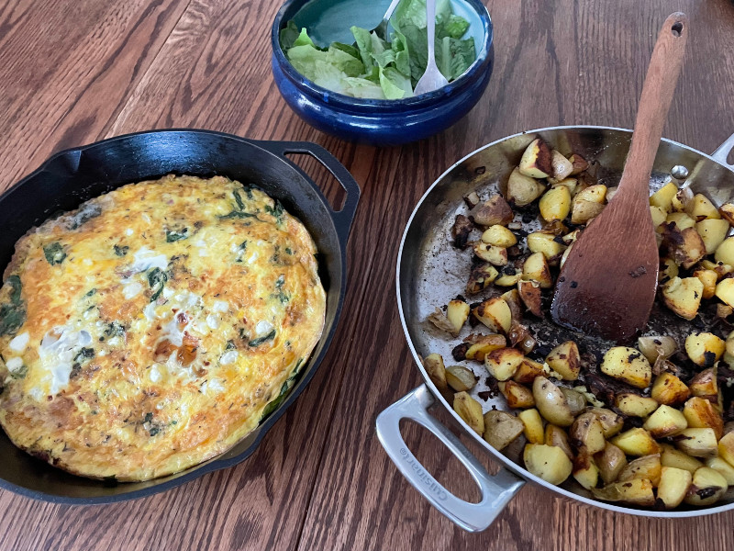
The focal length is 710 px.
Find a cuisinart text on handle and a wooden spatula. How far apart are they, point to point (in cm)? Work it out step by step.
Cuisinart text on handle: pixel (424, 475), depth ≈ 46.6 cm
Wooden spatula: pixel (625, 222), depth ≈ 57.7 cm
Gap in the image plane ≈ 24.6 cm
Depth gap = 57.7 − 46.6 = 11.1 cm
Distance = √(gap in the image plane² + depth gap²) = √(24.6² + 11.1²) = 27.0 cm
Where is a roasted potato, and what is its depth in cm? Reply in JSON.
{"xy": [628, 366], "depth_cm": 55.1}
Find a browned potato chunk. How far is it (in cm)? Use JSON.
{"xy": [628, 492], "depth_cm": 48.8}
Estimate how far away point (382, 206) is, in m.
0.70
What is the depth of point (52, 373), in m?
0.56
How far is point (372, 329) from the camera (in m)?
0.62
